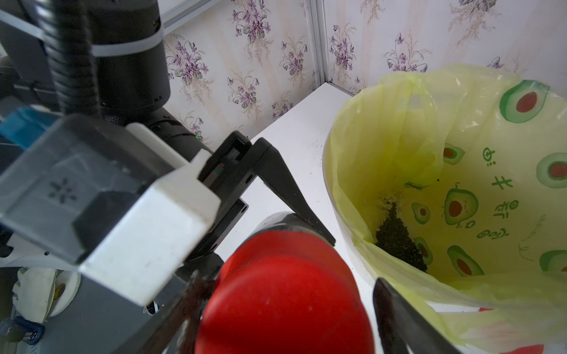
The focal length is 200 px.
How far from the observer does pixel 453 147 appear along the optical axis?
303mm

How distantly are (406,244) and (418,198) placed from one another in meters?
0.092

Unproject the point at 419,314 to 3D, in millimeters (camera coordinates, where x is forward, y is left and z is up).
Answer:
(70, -47, -45)

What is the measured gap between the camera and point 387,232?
17.12 inches

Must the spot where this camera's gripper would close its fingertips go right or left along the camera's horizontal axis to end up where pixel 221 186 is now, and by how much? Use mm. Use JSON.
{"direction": "left", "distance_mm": 41}

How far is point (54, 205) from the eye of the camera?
0.049 meters

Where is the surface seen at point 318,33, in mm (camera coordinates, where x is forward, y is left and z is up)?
(694, -116, 465)

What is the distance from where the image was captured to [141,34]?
0.337ft

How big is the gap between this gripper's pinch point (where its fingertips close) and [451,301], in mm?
145

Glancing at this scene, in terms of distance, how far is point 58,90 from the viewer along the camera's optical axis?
6.1cm

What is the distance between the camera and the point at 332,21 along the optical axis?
640mm

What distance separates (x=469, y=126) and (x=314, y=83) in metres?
0.659

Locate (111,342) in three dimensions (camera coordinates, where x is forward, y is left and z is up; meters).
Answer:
(0.501, 0.441, -0.392)

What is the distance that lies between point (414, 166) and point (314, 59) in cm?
59.3

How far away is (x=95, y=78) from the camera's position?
63 mm

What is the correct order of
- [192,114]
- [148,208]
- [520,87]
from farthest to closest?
[192,114] → [520,87] → [148,208]

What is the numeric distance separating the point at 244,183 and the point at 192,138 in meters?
0.053

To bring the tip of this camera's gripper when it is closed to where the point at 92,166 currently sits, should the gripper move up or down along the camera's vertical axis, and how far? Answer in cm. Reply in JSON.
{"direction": "up", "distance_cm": 5.3}

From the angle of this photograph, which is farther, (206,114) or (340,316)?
(206,114)

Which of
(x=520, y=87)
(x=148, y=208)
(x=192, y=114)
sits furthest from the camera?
(x=192, y=114)

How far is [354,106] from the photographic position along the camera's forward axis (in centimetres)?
27.8

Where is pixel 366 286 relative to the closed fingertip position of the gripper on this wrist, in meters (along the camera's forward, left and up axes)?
(0.324, -0.171, -0.167)

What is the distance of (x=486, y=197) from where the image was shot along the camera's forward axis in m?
0.281

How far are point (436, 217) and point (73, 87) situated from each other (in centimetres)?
47.3

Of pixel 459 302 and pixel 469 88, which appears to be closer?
pixel 459 302

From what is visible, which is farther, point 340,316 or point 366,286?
point 366,286

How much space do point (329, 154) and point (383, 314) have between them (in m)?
0.182
